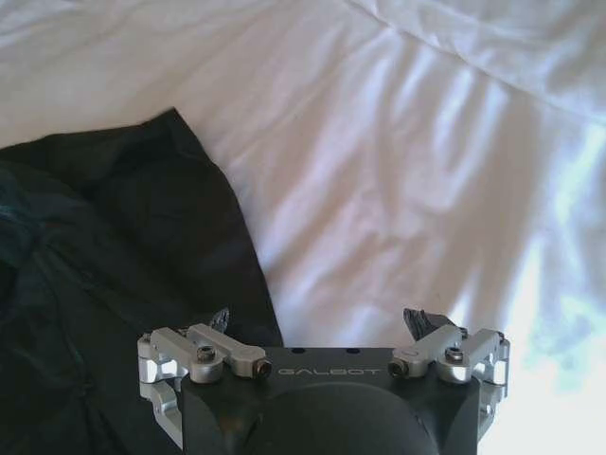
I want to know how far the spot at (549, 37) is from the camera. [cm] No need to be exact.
Approximately 34 cm.
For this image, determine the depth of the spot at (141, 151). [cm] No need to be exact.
Approximately 39 cm.
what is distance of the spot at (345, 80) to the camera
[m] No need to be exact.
Approximately 0.39 m.
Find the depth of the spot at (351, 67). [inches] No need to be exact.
Approximately 16 in.
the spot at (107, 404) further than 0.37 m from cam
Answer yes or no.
No.
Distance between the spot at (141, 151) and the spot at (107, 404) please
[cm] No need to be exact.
Approximately 24 cm.
